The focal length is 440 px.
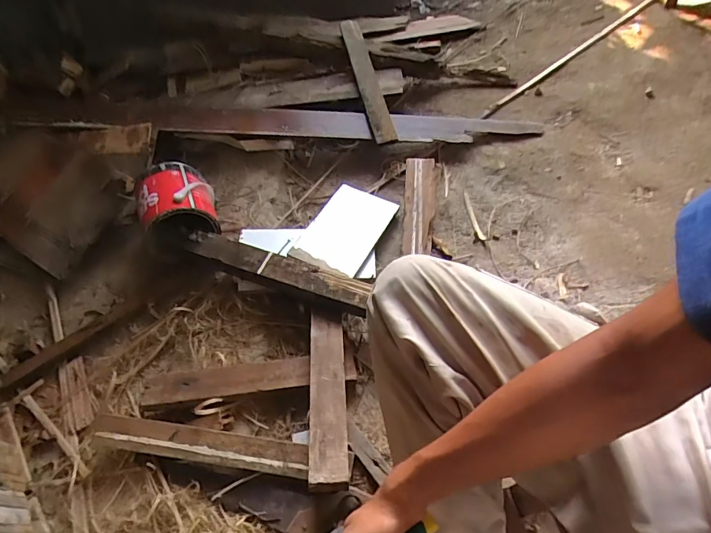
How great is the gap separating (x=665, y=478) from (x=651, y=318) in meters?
0.168

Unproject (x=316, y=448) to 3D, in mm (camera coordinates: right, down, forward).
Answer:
(-58, 271, 661)

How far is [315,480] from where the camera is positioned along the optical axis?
2.078ft

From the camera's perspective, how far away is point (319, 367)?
75.9 centimetres

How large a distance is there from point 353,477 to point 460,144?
2.557 feet

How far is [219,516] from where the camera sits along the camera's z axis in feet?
2.292

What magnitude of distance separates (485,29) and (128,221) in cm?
114.5

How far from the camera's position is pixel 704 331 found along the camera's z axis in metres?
0.273

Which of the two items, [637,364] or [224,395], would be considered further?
[224,395]

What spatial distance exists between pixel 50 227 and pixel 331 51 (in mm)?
853

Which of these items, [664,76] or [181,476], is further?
[664,76]

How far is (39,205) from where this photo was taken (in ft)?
3.385

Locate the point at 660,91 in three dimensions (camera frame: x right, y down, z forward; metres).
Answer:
(0.736, -0.422, 1.073)

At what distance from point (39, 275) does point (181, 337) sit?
40.7 cm

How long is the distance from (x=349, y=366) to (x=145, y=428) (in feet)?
1.171

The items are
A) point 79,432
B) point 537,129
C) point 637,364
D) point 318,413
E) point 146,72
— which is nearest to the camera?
point 637,364

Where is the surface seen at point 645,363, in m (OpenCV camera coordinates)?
(0.209, 0.069, 0.319)

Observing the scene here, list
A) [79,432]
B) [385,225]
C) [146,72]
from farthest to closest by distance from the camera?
[146,72], [385,225], [79,432]

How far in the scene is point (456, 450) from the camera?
0.412 metres

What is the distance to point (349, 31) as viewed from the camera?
3.916ft

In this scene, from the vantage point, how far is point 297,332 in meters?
0.888

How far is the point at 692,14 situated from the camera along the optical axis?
1241 mm

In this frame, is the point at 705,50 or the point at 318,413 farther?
the point at 705,50
